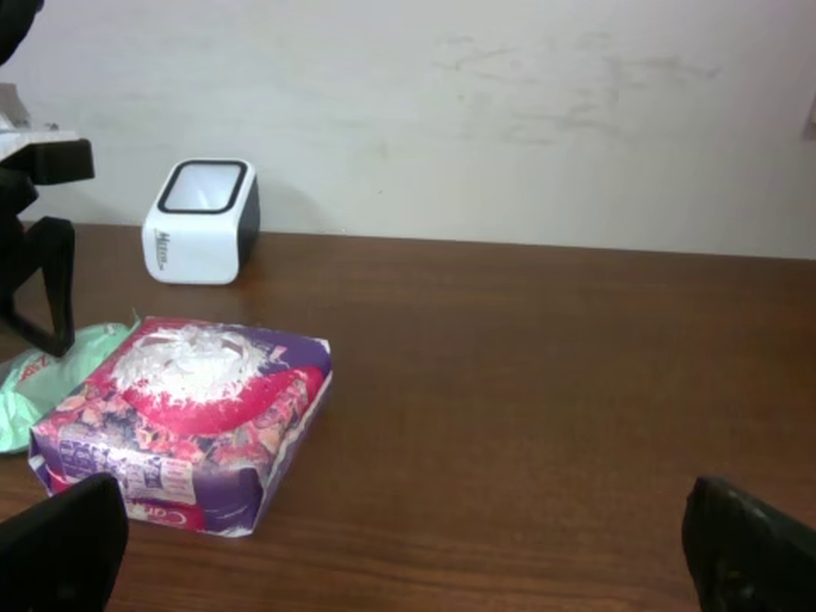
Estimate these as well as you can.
### Does the end effector need a leftward or rightward shift to align with the green packet at (21, 388)?
left

### How much farther forward along the approach axis is the green packet at (21, 388) than the fingertips? Give it in centimeters. Digits only.
20.0

